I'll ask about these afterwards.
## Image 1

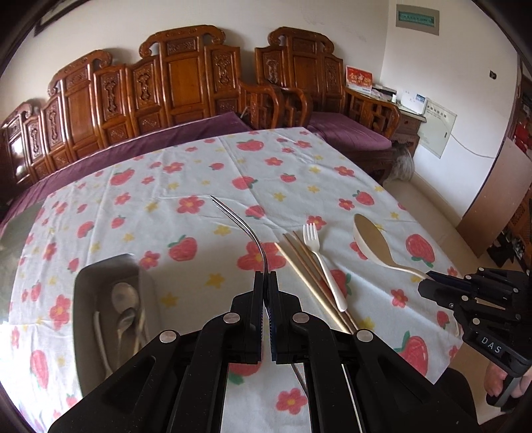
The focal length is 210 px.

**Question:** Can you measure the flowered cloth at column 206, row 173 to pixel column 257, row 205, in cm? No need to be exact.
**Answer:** Approximately 16cm.

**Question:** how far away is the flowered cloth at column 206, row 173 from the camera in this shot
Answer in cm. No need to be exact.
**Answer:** Roughly 46cm.

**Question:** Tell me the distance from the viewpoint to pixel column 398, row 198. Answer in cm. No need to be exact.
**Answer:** That's 130cm.

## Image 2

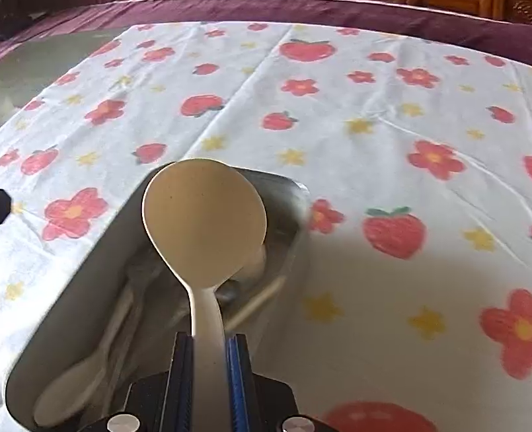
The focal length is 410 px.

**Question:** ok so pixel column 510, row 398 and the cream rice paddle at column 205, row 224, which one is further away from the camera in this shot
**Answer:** It's pixel column 510, row 398.

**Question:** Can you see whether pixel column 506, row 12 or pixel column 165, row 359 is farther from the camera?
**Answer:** Looks like pixel column 506, row 12.

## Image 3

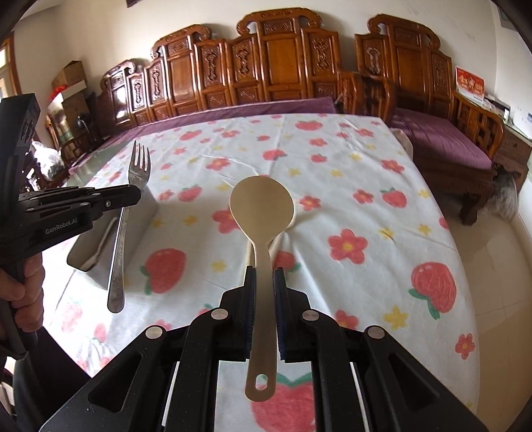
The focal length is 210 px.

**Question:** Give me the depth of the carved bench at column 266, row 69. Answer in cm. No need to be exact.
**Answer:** The depth is 107cm.

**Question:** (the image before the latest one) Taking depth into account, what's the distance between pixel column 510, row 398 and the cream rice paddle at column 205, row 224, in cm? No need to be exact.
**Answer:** Roughly 21cm.

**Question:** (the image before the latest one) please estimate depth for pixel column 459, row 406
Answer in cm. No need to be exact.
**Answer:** It's 20cm away.

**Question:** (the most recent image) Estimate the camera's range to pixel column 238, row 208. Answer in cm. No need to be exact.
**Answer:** Roughly 16cm from the viewpoint.

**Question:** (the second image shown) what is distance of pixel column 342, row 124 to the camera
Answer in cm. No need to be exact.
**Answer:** I'd estimate 40cm.

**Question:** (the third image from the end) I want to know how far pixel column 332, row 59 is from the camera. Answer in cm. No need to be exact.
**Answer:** The depth is 108cm.

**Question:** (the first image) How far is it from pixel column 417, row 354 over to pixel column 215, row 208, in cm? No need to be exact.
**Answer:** About 42cm apart.

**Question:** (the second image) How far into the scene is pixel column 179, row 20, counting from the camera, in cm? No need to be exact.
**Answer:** 104cm or so.

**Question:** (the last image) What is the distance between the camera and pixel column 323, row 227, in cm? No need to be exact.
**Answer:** 30cm, roughly.

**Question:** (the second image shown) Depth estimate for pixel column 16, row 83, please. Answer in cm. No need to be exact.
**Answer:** 62cm or so.

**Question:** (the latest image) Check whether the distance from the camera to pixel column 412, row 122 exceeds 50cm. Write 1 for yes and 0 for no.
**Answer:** 1

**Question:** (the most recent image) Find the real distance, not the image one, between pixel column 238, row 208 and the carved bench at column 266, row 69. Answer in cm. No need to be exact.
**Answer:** approx 127cm

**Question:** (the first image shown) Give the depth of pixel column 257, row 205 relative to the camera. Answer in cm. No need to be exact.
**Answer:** 38cm.

